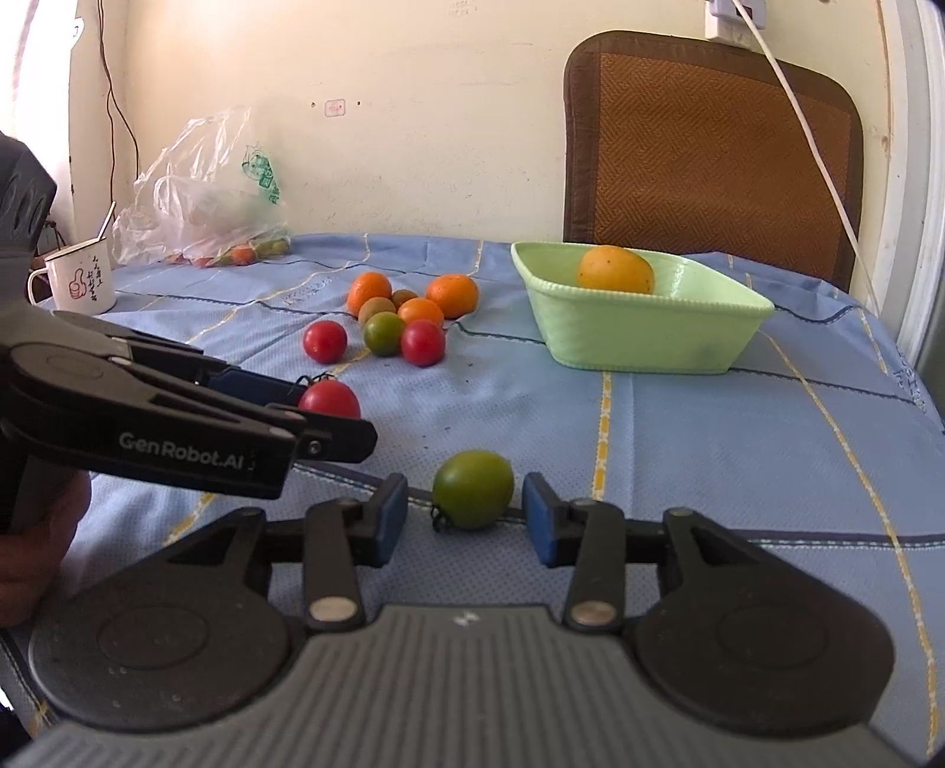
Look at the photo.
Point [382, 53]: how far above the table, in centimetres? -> 27.6 centimeters
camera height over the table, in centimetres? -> 12.5 centimeters
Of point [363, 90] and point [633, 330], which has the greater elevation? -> point [363, 90]
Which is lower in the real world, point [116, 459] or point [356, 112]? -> point [116, 459]
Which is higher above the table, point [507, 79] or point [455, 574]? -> point [507, 79]
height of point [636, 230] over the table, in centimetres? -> 4.8 centimeters
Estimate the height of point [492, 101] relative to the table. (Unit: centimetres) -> 19.4 centimeters
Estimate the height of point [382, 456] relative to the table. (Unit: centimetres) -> 0.0 centimeters
